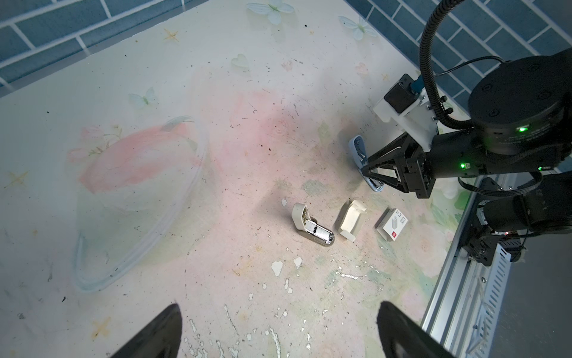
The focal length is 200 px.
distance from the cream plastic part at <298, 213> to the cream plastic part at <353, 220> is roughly 13.1 centimetres
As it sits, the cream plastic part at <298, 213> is 6.2 centimetres tall.
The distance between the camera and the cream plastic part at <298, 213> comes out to 29.3 centimetres.
